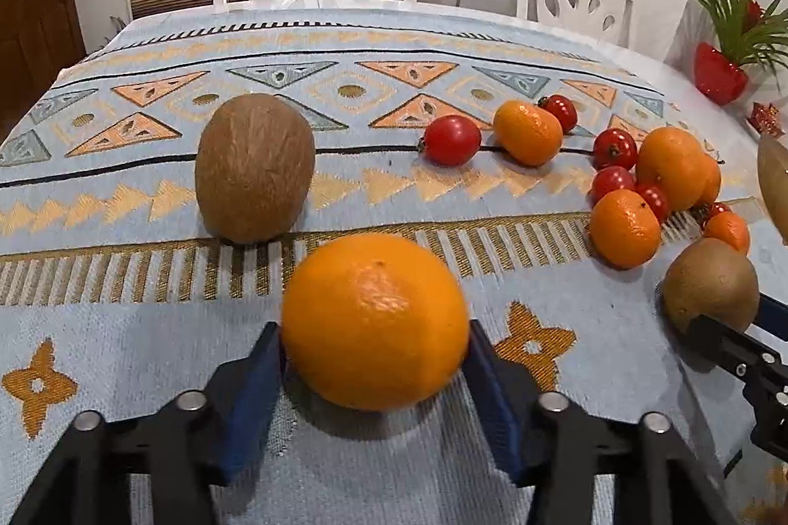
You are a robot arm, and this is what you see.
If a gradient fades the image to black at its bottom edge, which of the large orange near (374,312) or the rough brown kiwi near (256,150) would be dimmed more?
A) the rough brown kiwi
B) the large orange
B)
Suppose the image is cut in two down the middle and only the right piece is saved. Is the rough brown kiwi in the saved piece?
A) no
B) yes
A)
